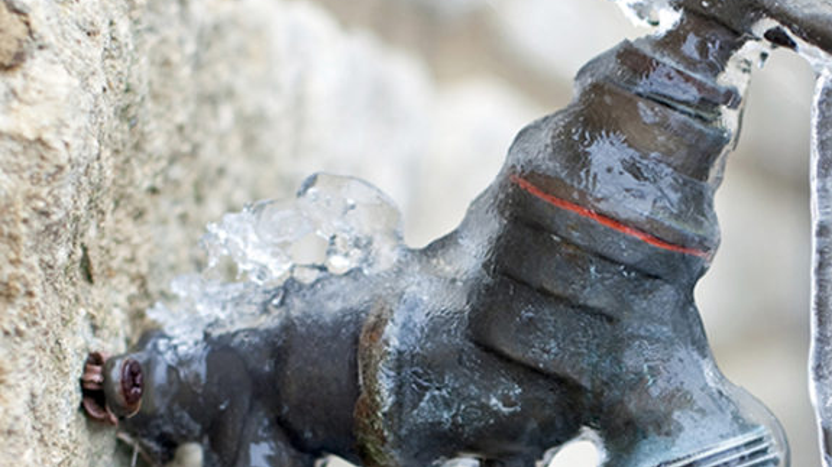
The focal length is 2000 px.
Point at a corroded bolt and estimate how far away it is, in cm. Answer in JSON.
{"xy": [96, 389], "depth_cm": 37.6}
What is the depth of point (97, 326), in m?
0.38
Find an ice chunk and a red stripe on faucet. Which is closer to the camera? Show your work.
Ice chunk: at (281, 255), depth: about 39.8 cm
Red stripe on faucet: at (604, 219), depth: about 35.2 cm
Comparison: 35.2 < 39.8
Closer to the camera: red stripe on faucet
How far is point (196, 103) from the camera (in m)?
0.42
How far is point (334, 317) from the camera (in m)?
0.38
